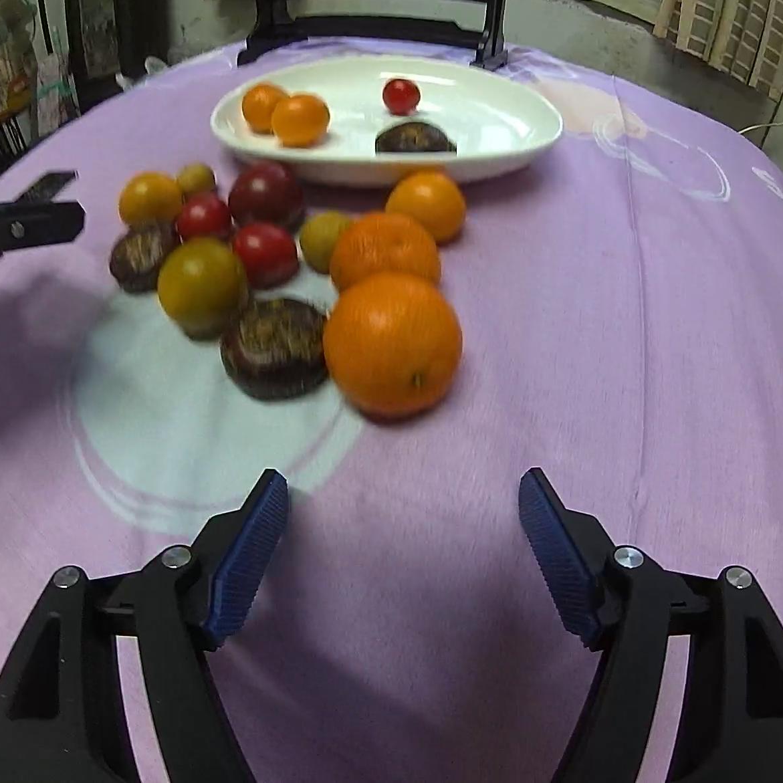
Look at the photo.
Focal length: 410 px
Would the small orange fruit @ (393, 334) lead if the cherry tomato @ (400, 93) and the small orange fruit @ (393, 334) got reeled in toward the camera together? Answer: yes
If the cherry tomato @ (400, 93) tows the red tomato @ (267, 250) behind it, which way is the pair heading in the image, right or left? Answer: right
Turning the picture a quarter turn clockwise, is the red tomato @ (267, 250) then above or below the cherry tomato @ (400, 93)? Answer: above
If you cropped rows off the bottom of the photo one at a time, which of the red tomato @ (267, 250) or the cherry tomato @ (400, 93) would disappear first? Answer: the red tomato
